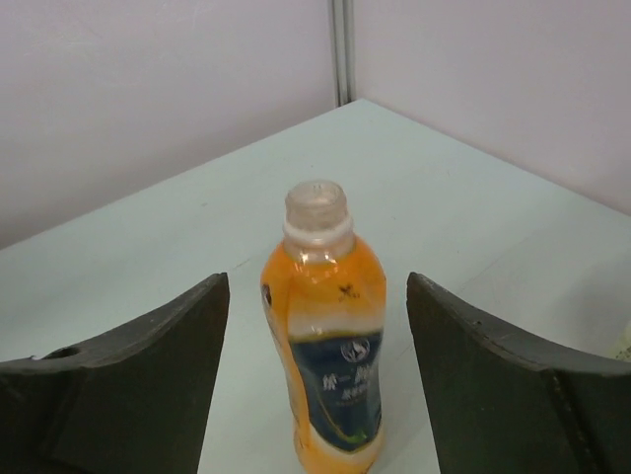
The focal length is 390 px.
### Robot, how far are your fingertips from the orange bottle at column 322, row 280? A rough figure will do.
0.03 m

